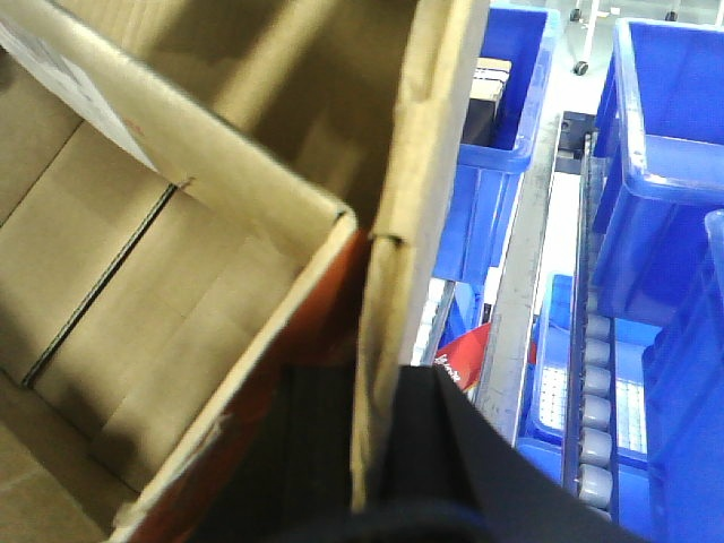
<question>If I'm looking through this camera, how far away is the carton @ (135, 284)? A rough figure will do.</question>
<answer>Its depth is about 12 in.</answer>
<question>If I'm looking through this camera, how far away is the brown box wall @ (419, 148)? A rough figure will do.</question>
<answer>Its depth is about 4 in.</answer>
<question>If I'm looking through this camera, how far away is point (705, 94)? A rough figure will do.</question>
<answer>Its depth is about 30 in.</answer>
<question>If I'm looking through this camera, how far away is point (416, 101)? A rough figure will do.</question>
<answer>Its depth is about 4 in.</answer>
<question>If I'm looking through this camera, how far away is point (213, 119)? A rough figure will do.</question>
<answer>Its depth is about 6 in.</answer>
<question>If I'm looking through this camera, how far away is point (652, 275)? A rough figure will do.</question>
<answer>Its depth is about 20 in.</answer>
